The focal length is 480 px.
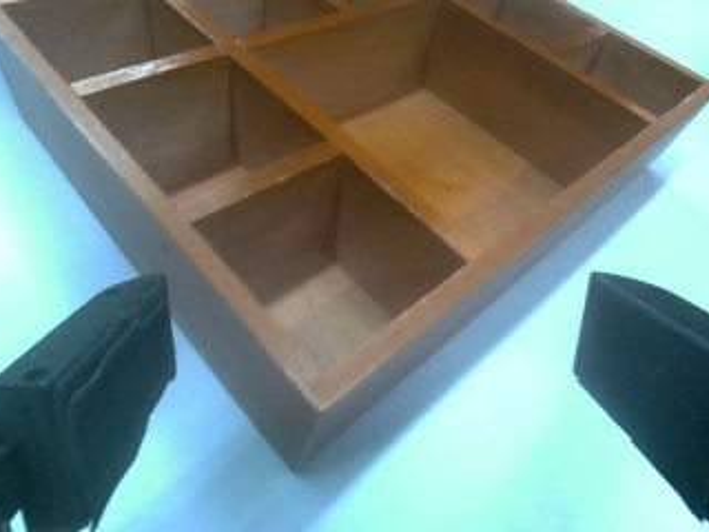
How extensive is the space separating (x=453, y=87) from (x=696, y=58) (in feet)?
0.833

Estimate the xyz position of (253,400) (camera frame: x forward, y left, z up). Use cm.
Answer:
(13.4, 2.9, -3.8)

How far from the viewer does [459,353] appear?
0.587 ft

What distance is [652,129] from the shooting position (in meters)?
0.203

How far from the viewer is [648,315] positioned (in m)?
0.078

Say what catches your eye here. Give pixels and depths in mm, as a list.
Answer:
- wooden box (335, 267): 187 mm

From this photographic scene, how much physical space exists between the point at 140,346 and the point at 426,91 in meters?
0.241

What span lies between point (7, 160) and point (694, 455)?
0.232 metres

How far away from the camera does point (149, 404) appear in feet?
0.261

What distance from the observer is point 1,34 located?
0.156 m

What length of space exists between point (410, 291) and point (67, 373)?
0.384ft

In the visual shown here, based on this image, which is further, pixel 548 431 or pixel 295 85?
pixel 295 85

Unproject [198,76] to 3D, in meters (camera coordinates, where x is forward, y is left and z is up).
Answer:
(0.172, 0.057, 0.069)

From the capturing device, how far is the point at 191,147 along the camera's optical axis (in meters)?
0.191

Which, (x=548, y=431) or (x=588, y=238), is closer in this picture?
(x=548, y=431)

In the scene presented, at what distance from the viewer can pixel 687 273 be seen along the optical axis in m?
0.232

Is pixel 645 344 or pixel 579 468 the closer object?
pixel 645 344

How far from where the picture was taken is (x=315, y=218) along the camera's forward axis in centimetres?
16.8
